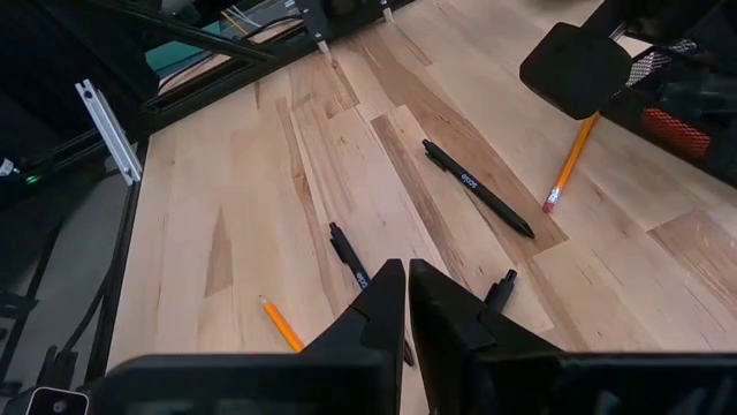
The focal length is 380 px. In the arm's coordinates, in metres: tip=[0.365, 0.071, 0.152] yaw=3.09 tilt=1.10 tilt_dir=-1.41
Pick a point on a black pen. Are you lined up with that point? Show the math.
Black pen: pixel (435, 155)
Going straight down, the gripper lands at: (491, 399)
Gap right in the image ~ -0.011 m
Gap up in the image ~ 0.204 m
Image right, in the arm's axes = (cos(yaw), sin(yaw)) = (cos(3.09), sin(3.09)) = (-0.999, 0.052)
Image up, in the arm's axes = (-sin(yaw), cos(yaw)) = (-0.052, -0.999)
Move = gap right * image right + gap up * image up = -0.011 * (-0.999, 0.052) + 0.204 * (-0.052, -0.999) = (0.000, -0.204) m
Goal = tip + move = (0.365, 0.071) + (0.000, -0.204) = (0.365, -0.133) m
Distance to move = sqrt(0.000**2 + (-0.204)**2) = 0.204 m
Lined up (within 0.02 m)? 0.204 >= 0.02, so no
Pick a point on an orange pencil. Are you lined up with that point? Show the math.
Orange pencil: pixel (579, 142)
Going straight down, the gripper lands at: (491, 399)
Gap right in the image ~ 0.106 m
Gap up in the image ~ 0.182 m
Image right, in the arm's axes = (cos(yaw), sin(yaw)) = (cos(3.09), sin(3.09)) = (-0.999, 0.052)
Image up, in the arm's axes = (-sin(yaw), cos(yaw)) = (-0.052, -0.999)
Move = gap right * image right + gap up * image up = 0.106 * (-0.999, 0.052) + 0.182 * (-0.052, -0.999) = (-0.115, -0.176) m
Goal = tip + move = (0.365, 0.071) + (-0.115, -0.176) = (0.250, -0.105) m
Distance to move = sqrt((-0.115)**2 + (-0.176)**2) = 0.210 m
Lined up (within 0.02 m)? 0.210 >= 0.02, so no
